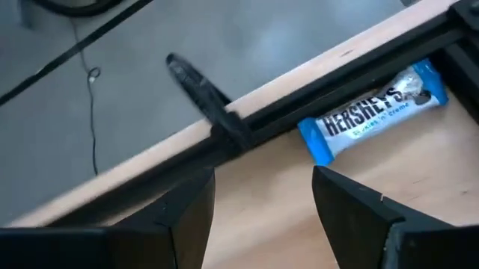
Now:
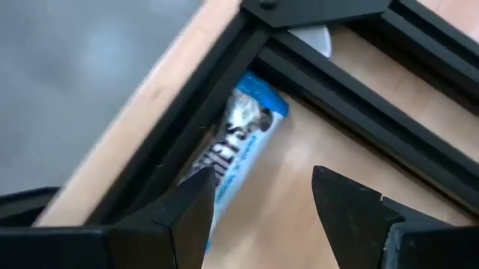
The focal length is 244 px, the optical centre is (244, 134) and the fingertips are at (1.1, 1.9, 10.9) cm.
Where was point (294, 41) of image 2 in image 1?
out of view
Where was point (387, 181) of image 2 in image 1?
out of view
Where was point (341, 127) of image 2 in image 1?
out of view
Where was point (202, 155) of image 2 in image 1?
[360, 100]
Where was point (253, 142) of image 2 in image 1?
[404, 107]
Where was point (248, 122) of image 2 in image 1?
[408, 92]
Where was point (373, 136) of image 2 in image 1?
out of view
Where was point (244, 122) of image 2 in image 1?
[405, 90]
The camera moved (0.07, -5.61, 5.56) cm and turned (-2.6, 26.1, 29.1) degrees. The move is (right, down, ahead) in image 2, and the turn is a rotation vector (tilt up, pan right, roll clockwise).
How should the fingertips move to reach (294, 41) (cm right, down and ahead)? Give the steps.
Match in image 1: out of view, so can't triangulate
Estimated depth ≈ 11.9 cm
Right of the camera = (x − centre x) × depth ÷ focal length = (294 − 244) × 11.9 ÷ 244 = 2.4 cm
Down from the camera = (y − centre y) × depth ÷ focal length = (41 − 134) × 11.9 ÷ 244 = -4.5 cm
From the fingertips = (right, down, depth) − fingertips = (2.4, -4.5, 11.9) − (1.1, 1.9, 10.9) = (1.3, -6.4, 1.0) cm
Between the fingers? no
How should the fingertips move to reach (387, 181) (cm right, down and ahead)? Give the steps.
Match in image 1: out of view, so can't triangulate
Estimated depth ≈ 13.6 cm
Right of the camera = (x − centre x) × depth ÷ focal length = (387 − 244) × 13.6 ÷ 244 = 8.0 cm
Down from the camera = (y − centre y) × depth ÷ focal length = (181 − 134) × 13.6 ÷ 244 = 2.6 cm
From the fingertips = (right, down, depth) − fingertips = (8.0, 2.6, 13.6) − (1.1, 1.9, 10.9) = (6.9, 0.7, 2.7) cm
Between the fingers? no
